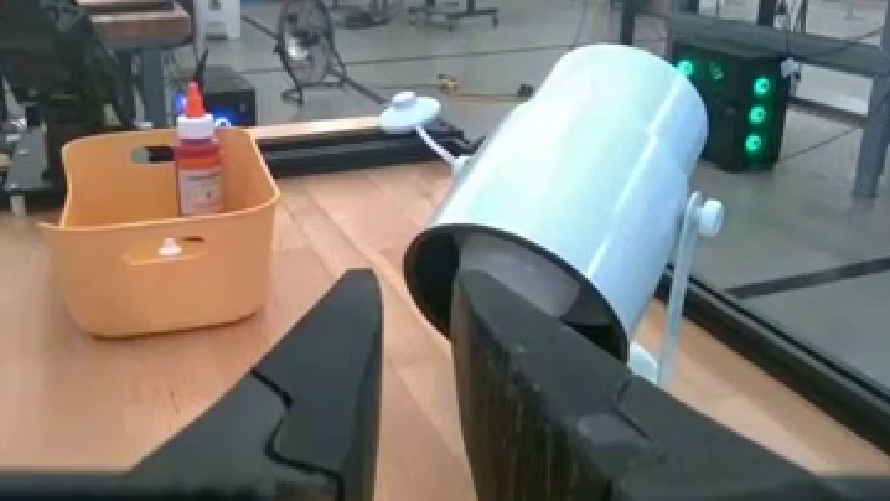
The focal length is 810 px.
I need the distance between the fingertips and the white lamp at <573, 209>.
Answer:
about 24.7 cm
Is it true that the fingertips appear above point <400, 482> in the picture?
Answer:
yes
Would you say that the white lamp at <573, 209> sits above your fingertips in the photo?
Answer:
yes
